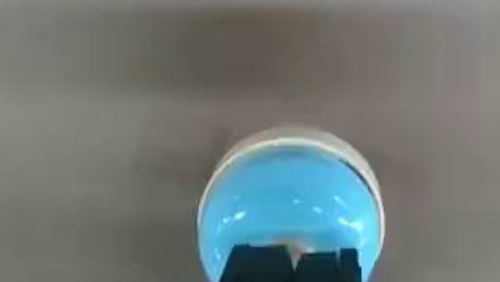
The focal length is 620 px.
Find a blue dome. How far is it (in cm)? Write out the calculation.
Location: (290, 209)
Edges: (197, 206), (382, 204)
Size in the image = √((382 - 197)² + (206 - 204)²) = 185 px
True size ≈ 5.9 cm
Distance = focal length × true size / size in the image = 620 × 5.9 / 185 = 19.8 cm
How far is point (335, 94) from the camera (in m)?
0.206
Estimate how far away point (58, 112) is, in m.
0.205
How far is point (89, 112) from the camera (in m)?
0.206
